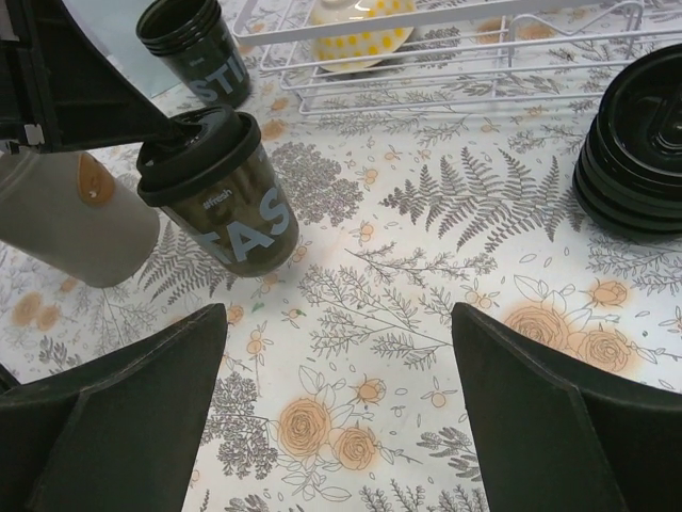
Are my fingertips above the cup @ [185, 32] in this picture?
no
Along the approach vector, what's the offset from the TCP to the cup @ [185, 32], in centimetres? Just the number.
34.6
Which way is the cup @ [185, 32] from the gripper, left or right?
left
